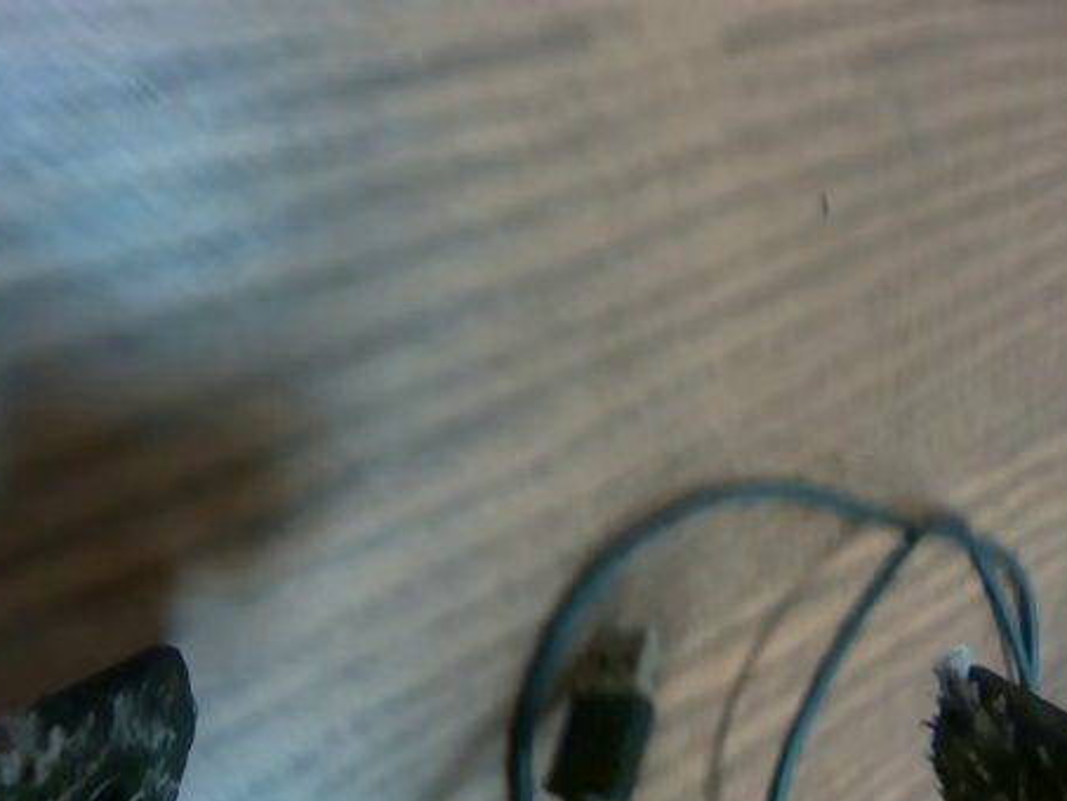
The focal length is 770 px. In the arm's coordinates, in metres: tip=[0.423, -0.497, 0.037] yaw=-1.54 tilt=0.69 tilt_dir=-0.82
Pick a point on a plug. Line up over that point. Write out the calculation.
Plug: at (608, 712)
Spot straight below the gripper: (447, 621)
Gap right in the picture: about 0.024 m
Gap up in the picture: about -0.015 m
Picture right, in the arm's axes = (cos(yaw), sin(yaw)) = (cos(-1.54), sin(-1.54)) = (0.031, -1.000)
Picture up, in the arm's axes = (-sin(yaw), cos(yaw)) = (1.000, 0.031)
Move = gap right * picture right + gap up * picture up = 0.024 * (0.031, -1.000) + (-0.015) * (1.000, 0.031) = (-0.014, -0.024) m
Goal = tip + move = (0.423, -0.497) + (-0.014, -0.024) = (0.409, -0.521) m
Length of the move = sqrt((-0.014)^2 + (-0.024)^2) = 0.028 m
Lined up before moving (within 0.02 m)? 0.028 >= 0.02, so no
